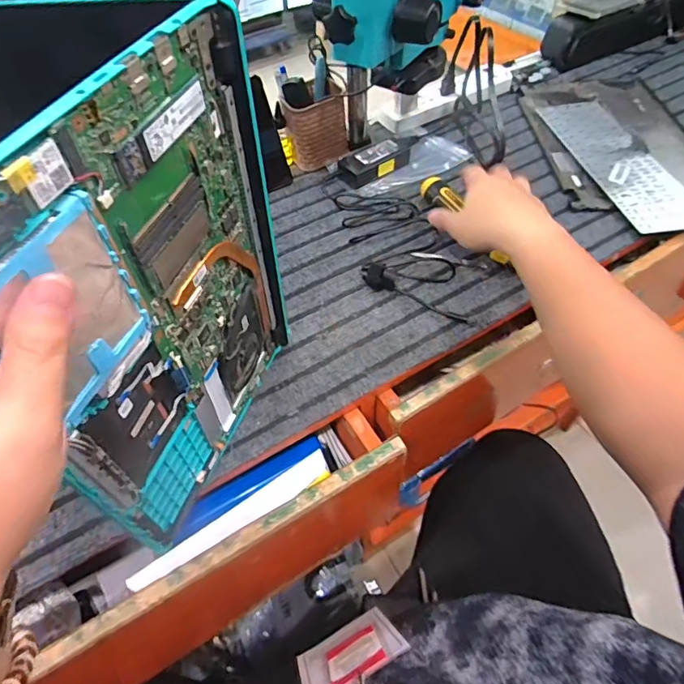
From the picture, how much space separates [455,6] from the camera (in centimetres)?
59.6

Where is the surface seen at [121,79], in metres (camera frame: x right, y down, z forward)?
(-0.104, -0.125, 0.213)

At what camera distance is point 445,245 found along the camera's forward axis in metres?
0.63

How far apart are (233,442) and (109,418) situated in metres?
0.21

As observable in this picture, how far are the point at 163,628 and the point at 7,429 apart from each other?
477 millimetres

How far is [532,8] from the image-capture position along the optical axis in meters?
1.87

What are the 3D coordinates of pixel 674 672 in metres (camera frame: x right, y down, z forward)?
(0.170, 0.167, 0.276)

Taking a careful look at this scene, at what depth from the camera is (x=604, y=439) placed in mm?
437

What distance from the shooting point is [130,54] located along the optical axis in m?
0.22

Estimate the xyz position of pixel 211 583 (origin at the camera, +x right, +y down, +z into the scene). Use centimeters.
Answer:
(-15.4, 28.0, 60.1)

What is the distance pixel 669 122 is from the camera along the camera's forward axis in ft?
2.47

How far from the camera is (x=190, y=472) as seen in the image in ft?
1.43

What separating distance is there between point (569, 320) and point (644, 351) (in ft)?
0.20

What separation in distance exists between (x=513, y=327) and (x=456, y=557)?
1.122 feet

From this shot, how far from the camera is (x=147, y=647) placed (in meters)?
0.55

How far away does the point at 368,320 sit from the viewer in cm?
57.1

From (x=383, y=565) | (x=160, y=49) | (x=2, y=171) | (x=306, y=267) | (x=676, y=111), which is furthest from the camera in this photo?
(x=383, y=565)

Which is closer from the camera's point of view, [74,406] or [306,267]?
[74,406]

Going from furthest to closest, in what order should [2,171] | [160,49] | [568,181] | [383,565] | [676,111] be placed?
[383,565] → [676,111] → [568,181] → [160,49] → [2,171]

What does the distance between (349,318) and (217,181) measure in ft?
0.91

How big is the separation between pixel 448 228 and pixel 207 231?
11.62 inches

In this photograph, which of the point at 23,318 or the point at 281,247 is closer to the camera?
the point at 23,318

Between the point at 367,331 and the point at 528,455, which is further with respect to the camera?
the point at 528,455
